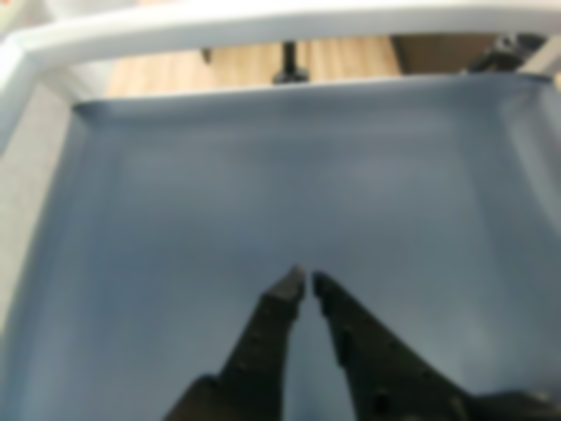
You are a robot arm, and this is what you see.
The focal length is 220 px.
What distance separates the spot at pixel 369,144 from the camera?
Around 17.6 cm.

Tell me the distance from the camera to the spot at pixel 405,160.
Around 17.0 cm.

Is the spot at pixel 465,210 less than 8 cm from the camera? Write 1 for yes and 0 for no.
0

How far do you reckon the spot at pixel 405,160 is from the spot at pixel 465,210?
Around 5.4 cm.

